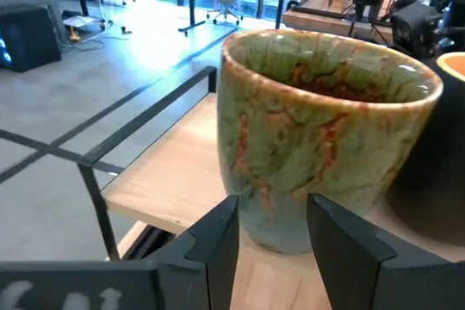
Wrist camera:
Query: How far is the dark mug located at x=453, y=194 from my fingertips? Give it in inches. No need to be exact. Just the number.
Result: 5
